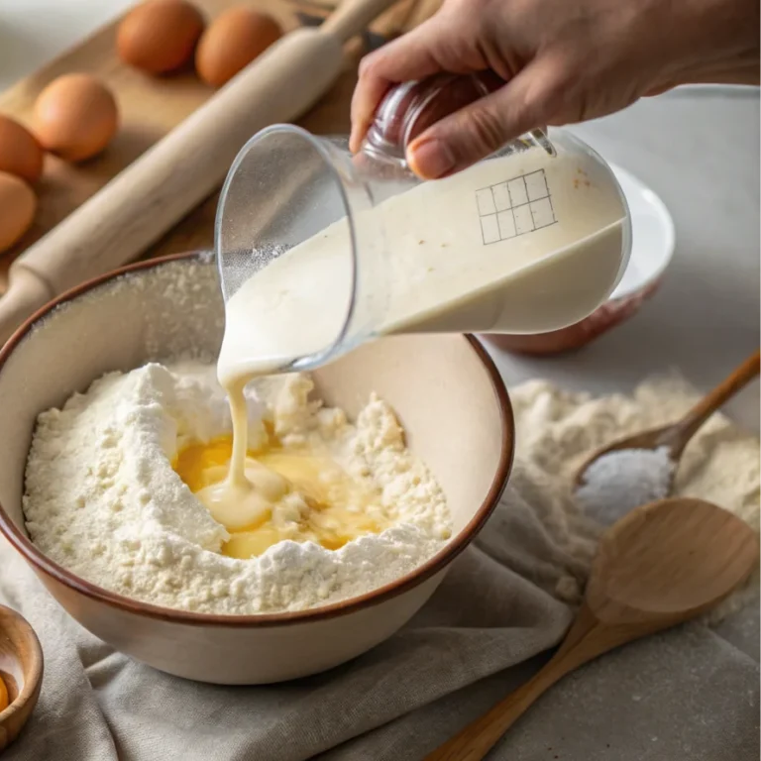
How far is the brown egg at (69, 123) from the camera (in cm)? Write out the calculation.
Endpoints: (74, 73), (74, 163)
Physical size ~ 5.0 cm
Apparent size = 163 - 73 = 90 px
Focal length ~ 1370 px
Distance = focal length * physical size / apparent size = 1370 * 5.0 / 90 = 76.1 cm
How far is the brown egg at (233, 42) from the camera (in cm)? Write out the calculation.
Endpoints: (196, 73), (268, 13)
Physical size ~ 5.5 cm
Apparent size = sqrt((268 - 196)**2 + (73 - 13)**2) = 94 px
Distance = focal length * physical size / apparent size = 1370 * 5.5 / 94 = 80.2 cm
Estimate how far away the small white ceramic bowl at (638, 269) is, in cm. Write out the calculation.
Endpoints: (639, 178), (517, 353)
Physical size ~ 10.6 cm
Apparent size = sqrt((639 - 517)**2 + (353 - 178)**2) = 213 px
Distance = focal length * physical size / apparent size = 1370 * 10.6 / 213 = 68.2 cm
